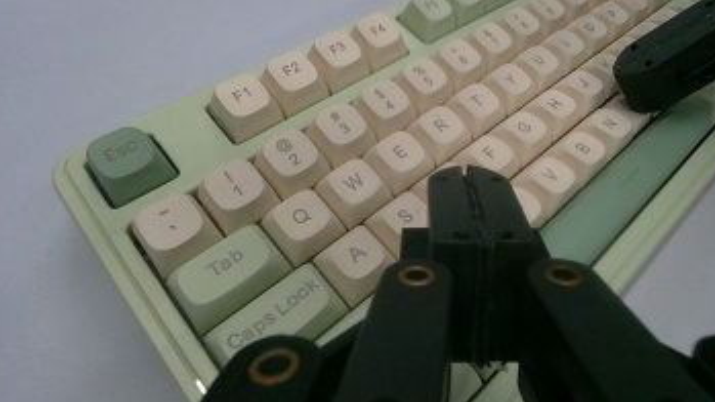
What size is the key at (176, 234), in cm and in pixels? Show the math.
True size: about 1.8 cm
Opposite edges: (154, 203), (192, 257)
Size in the image = sqrt((192 - 154)^2 + (257 - 203)^2) = 66 px
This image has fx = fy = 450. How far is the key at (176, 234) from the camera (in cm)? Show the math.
Distance from the camera = focal length * true size / size in the image = 450 * 1.8 / 66 = 12.3 cm
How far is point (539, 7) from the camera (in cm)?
19.6
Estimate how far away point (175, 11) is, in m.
0.223
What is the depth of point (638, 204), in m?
0.148
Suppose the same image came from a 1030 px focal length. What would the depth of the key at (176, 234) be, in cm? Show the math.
Distance from the camera = focal length * true size / size in the image = 1030 * 1.8 / 66 = 28.1 cm
